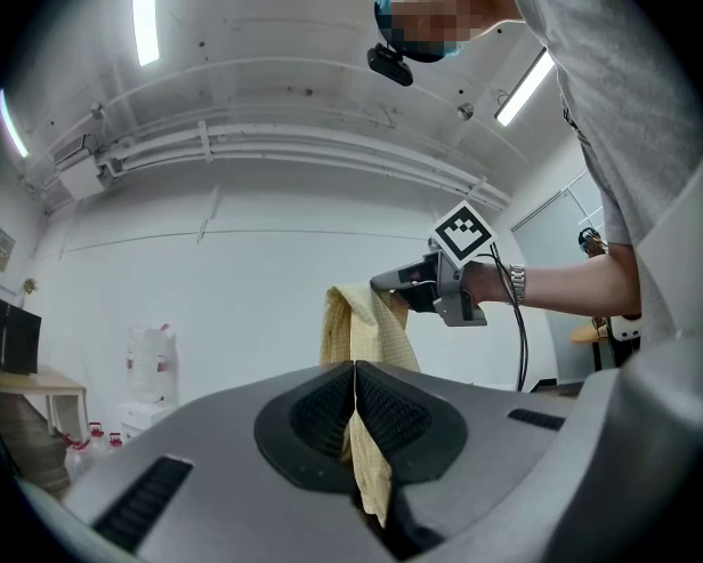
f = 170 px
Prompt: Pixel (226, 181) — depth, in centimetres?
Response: 144.7 cm

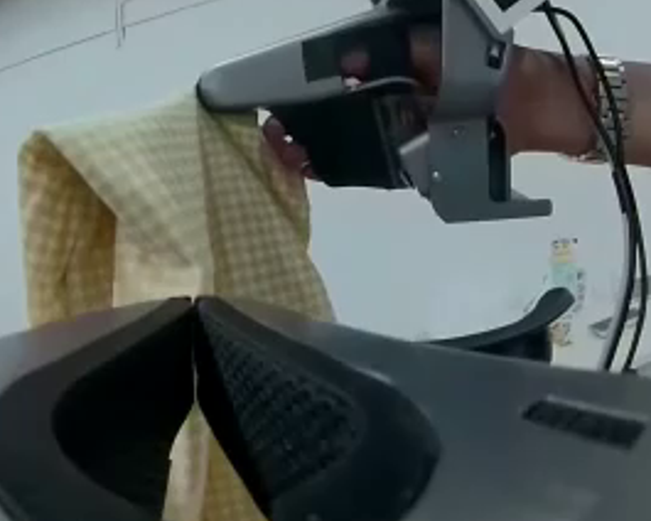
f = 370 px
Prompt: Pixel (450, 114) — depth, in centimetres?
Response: 16.5 cm

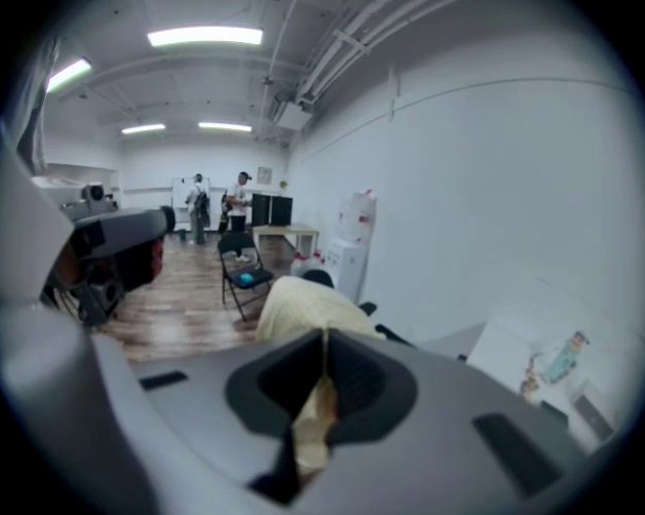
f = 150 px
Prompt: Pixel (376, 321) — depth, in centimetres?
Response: 138.6 cm

